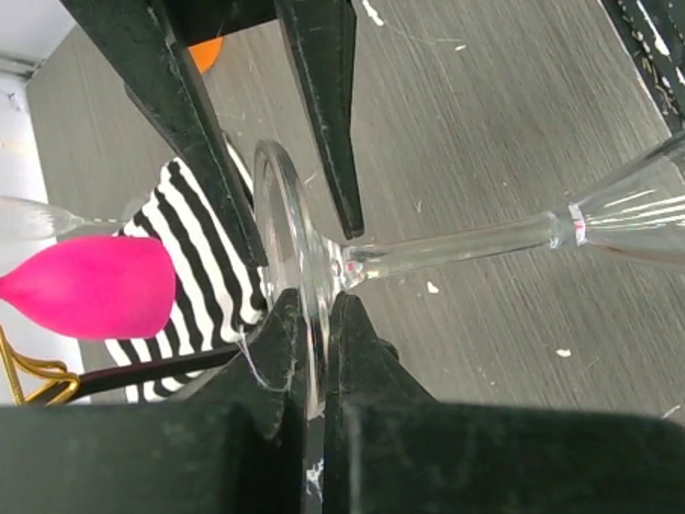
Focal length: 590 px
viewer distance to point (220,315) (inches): 23.1
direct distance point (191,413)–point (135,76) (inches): 4.6
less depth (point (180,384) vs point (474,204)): point (474,204)
